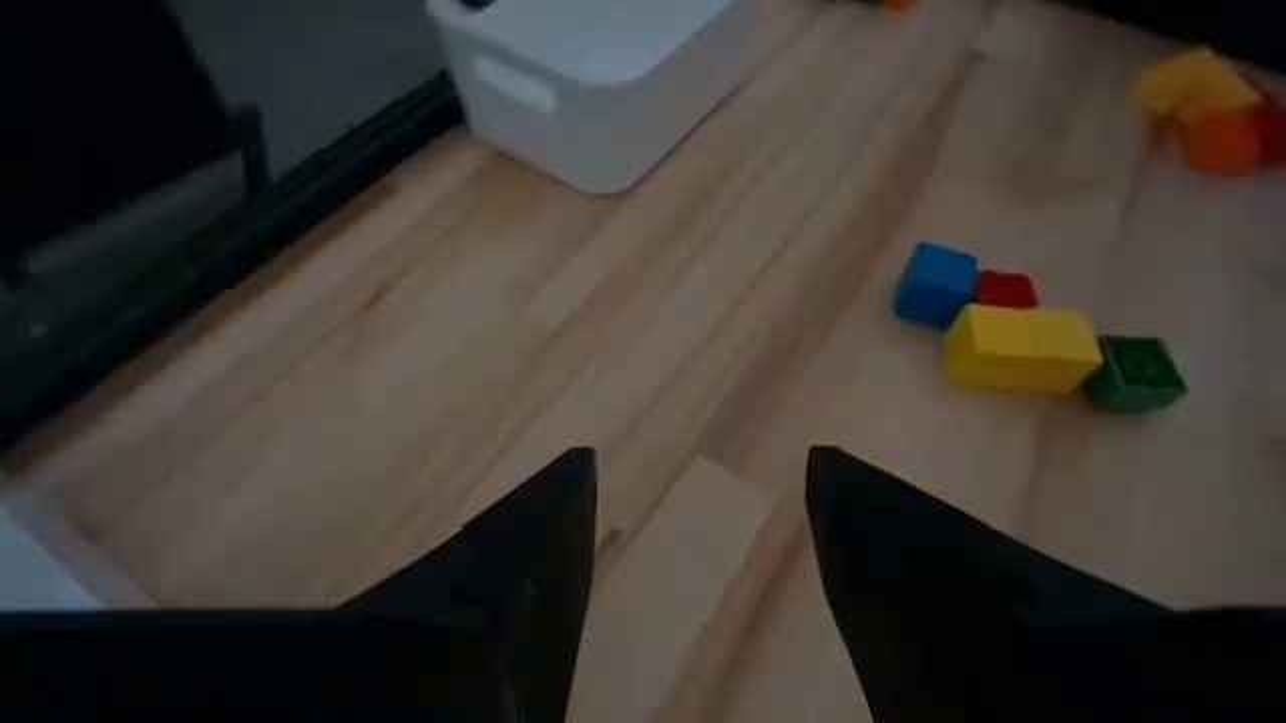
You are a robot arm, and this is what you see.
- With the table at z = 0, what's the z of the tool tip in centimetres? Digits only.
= 17.2
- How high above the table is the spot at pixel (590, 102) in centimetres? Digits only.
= 6.8
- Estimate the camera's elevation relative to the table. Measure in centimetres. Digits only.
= 27.4
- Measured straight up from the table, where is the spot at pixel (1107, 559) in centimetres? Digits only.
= 0.0
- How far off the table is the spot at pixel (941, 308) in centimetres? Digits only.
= 1.6
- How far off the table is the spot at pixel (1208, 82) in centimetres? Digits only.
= 2.5
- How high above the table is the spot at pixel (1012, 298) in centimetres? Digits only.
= 2.1
